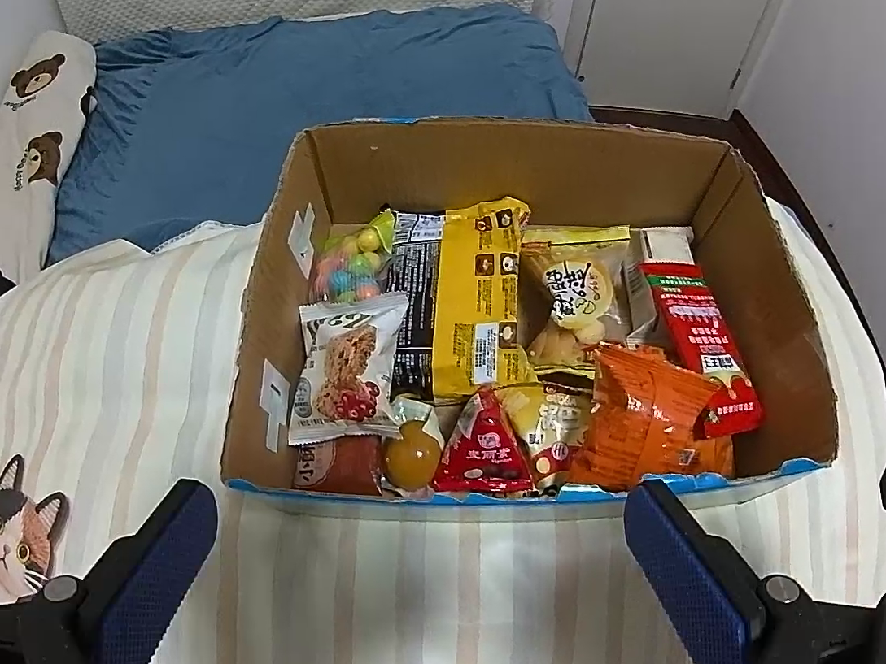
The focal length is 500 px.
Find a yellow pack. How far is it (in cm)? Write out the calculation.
Pixel: (481, 289)
Endpoints: (434, 299), (518, 298)
Apparent size = √((518 − 434)² + (299 − 298)²) = 84 px
True size ≈ 5.2 cm
Depth = focal length × true size / apparent size = 500 × 5.2 / 84 = 31.0 cm
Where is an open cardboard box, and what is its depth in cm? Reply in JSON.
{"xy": [774, 240], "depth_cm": 26.1}
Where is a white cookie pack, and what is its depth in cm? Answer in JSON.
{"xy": [342, 371], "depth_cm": 26.8}
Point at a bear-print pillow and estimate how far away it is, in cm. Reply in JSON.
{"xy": [1, 208], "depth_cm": 72.6}
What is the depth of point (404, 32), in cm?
111.0
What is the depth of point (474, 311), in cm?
30.1
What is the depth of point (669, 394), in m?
0.242
